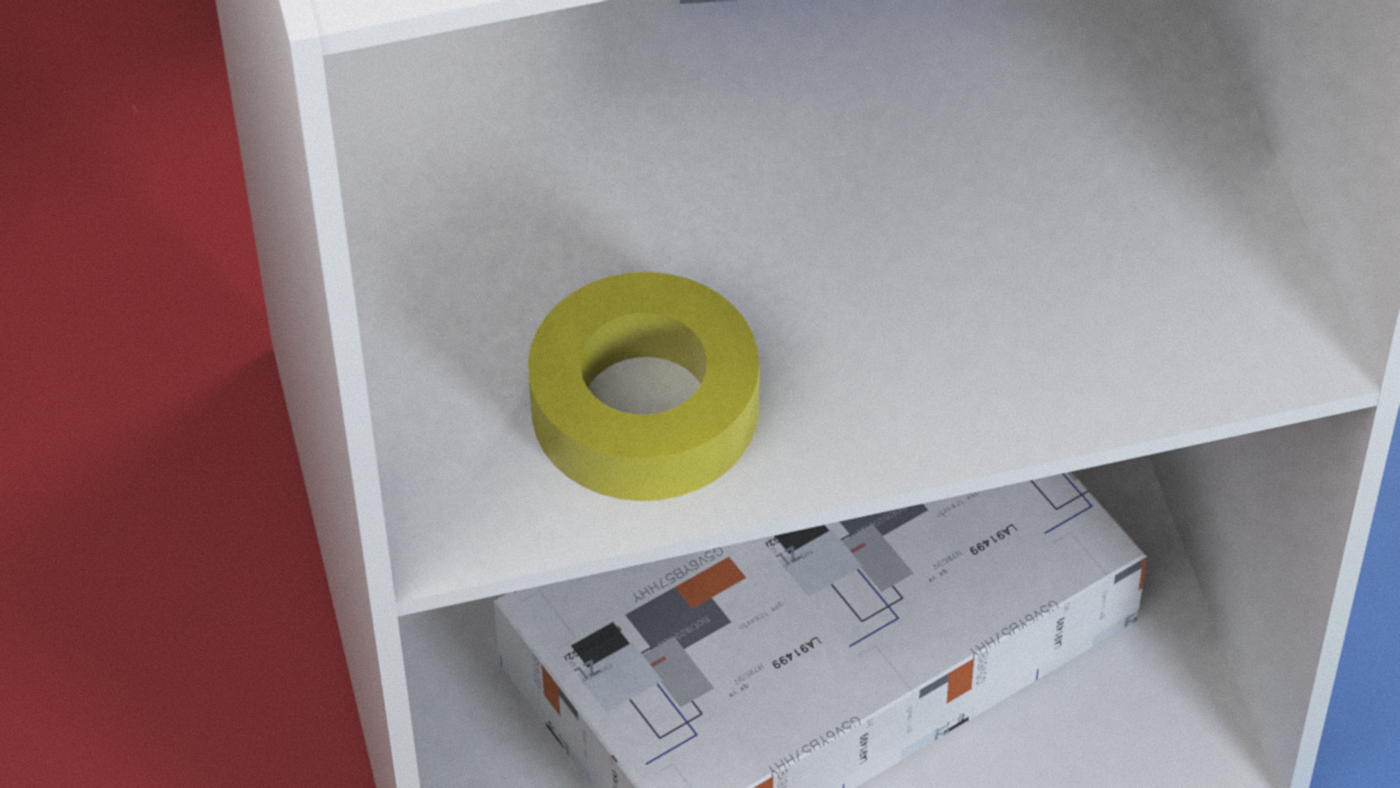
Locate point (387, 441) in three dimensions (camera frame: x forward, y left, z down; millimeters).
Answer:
(982, 80, 12)

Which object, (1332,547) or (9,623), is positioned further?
(9,623)

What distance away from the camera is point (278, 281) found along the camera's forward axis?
1.107 meters

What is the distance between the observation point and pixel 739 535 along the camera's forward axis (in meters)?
0.968

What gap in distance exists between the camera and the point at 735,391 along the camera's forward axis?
96.7cm

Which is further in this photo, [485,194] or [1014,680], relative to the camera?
[1014,680]

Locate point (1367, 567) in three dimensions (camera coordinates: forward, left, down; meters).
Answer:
(1.217, -0.211, 0.055)

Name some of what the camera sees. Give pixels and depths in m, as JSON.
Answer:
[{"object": "box", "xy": [819, 639], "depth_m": 1.152}]

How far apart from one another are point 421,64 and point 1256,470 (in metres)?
0.269

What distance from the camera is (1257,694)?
116.6 cm

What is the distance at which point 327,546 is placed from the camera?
1159mm

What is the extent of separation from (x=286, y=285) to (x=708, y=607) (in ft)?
0.594

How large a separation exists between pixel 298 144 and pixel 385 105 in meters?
0.217

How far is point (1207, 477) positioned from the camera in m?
1.171

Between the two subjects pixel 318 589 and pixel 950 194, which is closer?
pixel 950 194

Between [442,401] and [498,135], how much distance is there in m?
0.089

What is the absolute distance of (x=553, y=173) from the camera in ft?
3.391

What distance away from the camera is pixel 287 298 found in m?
1.068
